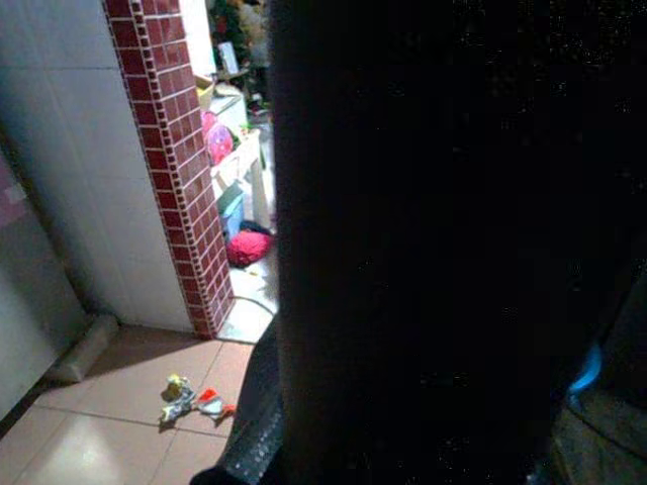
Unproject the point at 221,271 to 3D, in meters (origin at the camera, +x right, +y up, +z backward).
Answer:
(-0.280, -0.092, -1.114)

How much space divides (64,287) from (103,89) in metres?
0.49

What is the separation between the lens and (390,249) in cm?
5.6

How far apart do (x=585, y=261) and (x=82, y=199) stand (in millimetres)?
1070

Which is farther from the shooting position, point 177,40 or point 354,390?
point 177,40

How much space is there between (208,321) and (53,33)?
706mm

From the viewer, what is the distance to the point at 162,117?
2.630 feet

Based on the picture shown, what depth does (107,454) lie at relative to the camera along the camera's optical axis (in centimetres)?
84.7

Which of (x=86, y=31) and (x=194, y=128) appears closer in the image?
(x=86, y=31)

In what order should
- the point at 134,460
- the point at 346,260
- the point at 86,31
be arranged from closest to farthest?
the point at 346,260
the point at 86,31
the point at 134,460

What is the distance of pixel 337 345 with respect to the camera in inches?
2.53

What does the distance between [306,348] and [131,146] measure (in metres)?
0.90

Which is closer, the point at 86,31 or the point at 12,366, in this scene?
the point at 86,31

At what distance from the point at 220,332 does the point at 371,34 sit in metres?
1.14

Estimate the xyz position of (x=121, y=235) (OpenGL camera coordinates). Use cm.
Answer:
(-48.7, 0.4, -97.8)

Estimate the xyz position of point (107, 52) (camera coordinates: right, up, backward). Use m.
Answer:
(-0.398, 0.340, -0.747)

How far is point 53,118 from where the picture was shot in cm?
84.0

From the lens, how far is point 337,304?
6.1cm

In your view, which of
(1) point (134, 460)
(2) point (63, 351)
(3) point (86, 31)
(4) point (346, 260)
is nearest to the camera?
(4) point (346, 260)

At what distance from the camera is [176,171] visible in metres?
0.86

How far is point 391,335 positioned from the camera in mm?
62

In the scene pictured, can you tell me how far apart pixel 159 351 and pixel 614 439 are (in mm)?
1055

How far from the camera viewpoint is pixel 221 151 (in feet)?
3.74
